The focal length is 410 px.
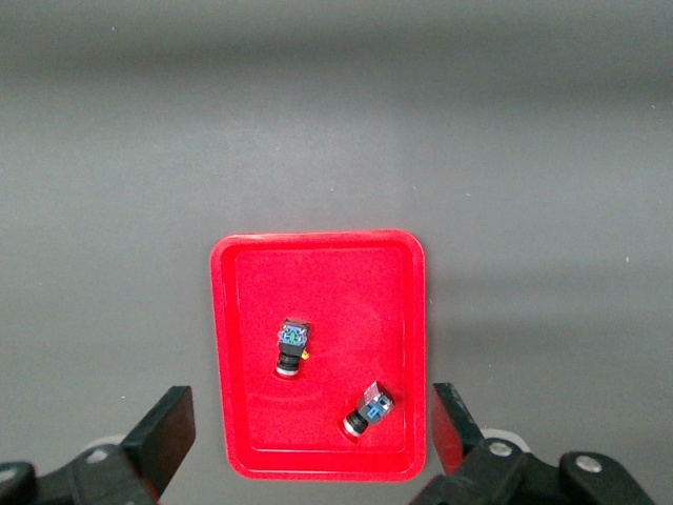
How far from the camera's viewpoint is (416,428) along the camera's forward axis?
53.6 cm

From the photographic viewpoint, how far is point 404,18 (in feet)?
1.58

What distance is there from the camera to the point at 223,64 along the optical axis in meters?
0.51

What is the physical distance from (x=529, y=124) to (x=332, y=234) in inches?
10.66

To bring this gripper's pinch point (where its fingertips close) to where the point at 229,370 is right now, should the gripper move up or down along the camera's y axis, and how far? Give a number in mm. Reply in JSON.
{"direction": "down", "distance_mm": 88}

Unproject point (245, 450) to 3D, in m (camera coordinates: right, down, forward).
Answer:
(-0.131, 0.269, 0.563)

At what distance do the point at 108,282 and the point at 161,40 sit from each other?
32.4 centimetres

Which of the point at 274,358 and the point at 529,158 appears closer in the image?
the point at 529,158

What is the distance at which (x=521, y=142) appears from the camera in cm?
48.9

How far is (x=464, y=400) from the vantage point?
53.8cm

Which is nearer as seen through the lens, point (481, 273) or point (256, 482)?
point (481, 273)

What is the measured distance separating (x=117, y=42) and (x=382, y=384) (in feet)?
1.83

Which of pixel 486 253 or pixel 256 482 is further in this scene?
pixel 256 482

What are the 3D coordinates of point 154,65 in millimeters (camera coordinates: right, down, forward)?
(-235, -242, 512)

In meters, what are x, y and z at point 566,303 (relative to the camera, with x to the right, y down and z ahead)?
(0.285, 0.058, 0.509)

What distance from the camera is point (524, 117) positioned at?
19.09 inches

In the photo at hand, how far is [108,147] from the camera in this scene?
0.53m

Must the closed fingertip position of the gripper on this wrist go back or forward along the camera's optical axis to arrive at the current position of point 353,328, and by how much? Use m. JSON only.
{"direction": "forward", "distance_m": 0.373}

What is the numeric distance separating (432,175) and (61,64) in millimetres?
496

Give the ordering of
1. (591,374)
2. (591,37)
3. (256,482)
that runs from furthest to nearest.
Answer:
(256,482), (591,374), (591,37)

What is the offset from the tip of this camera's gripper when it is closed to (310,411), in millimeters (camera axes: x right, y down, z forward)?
(-30, 150, 394)

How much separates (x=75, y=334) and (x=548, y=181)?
0.66m

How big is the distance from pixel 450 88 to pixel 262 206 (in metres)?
0.27

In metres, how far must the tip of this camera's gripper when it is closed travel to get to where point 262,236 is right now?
0.38

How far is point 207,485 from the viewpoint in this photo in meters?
0.58

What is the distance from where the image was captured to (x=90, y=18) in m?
0.51

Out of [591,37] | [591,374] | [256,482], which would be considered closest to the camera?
[591,37]
